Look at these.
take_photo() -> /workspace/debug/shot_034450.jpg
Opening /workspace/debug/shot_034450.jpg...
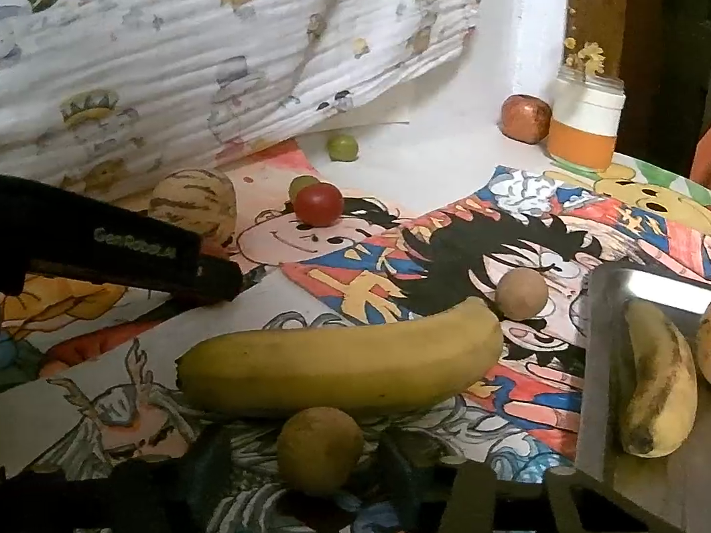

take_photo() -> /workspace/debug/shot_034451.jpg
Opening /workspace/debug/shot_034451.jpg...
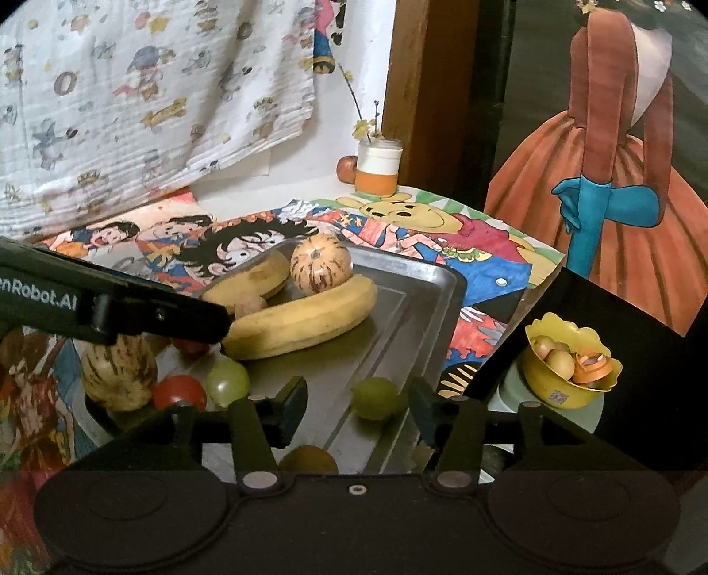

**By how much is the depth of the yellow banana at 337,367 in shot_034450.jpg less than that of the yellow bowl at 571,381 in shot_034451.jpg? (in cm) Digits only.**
32.7

